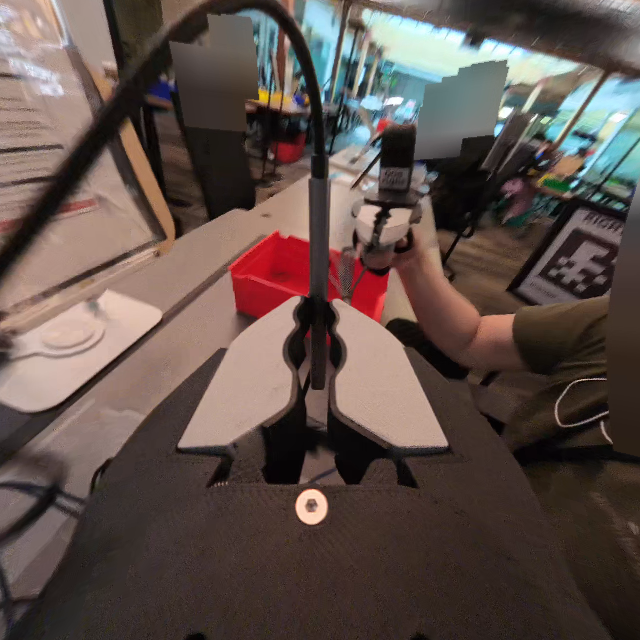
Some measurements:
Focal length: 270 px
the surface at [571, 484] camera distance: 336 mm
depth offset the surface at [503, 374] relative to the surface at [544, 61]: -2840 mm
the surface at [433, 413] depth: 71 mm
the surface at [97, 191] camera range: 334 mm
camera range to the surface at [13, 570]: 238 mm
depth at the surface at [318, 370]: 143 mm
